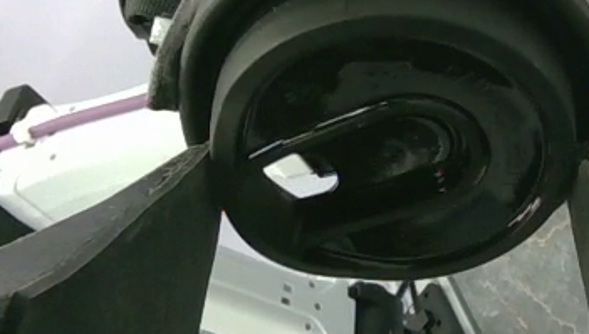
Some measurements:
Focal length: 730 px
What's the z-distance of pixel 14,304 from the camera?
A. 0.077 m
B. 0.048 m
A
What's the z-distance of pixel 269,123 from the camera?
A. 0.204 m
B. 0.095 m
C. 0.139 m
C
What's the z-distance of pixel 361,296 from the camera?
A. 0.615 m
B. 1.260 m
A
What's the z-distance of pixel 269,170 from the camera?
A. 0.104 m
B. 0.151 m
B
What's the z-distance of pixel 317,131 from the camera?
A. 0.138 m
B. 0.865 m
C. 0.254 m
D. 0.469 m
A
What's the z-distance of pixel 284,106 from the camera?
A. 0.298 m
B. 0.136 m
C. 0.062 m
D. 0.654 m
B
